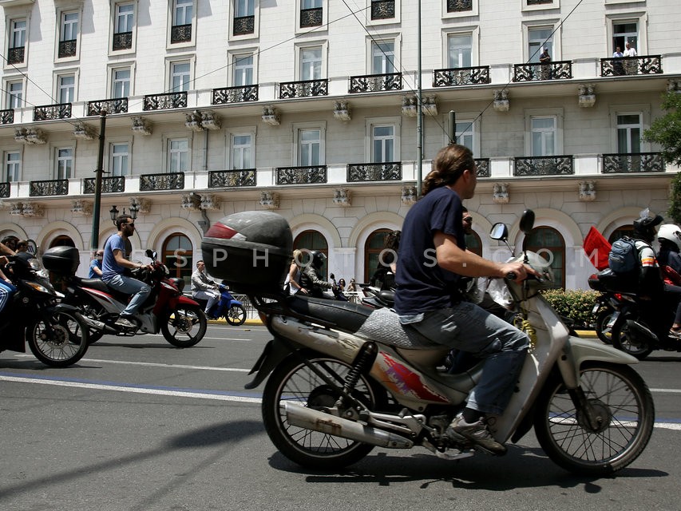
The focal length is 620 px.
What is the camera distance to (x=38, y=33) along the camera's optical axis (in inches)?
1243

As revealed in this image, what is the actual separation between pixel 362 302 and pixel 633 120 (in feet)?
70.0

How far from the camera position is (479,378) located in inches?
123

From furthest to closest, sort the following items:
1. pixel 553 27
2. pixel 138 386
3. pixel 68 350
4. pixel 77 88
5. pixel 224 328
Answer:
pixel 77 88, pixel 553 27, pixel 224 328, pixel 68 350, pixel 138 386

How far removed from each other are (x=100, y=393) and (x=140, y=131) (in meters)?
25.9

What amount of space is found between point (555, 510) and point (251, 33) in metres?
28.1

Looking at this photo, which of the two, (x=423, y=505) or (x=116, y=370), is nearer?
(x=423, y=505)

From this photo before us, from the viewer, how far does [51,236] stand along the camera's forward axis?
30948 mm

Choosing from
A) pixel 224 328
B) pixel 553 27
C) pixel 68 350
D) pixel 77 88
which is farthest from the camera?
pixel 77 88

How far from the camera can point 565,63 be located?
23.7 meters

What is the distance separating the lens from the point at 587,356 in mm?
3229

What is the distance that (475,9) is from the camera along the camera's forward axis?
25.3 metres

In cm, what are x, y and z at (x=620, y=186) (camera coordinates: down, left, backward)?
(-263, -1066, -2332)

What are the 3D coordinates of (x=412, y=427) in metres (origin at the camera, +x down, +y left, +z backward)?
(0.88, -0.37, -3.13)

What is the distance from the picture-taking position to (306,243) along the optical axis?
2728cm

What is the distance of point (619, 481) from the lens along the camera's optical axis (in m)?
3.21

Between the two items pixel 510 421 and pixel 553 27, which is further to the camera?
pixel 553 27

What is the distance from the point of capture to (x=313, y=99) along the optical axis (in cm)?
2593

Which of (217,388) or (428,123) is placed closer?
(217,388)

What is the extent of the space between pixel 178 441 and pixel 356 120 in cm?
2363

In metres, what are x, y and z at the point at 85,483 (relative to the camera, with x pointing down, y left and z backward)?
(1.15, 1.29, -3.12)

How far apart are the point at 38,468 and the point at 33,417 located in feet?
4.25

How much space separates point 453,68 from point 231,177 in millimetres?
10574
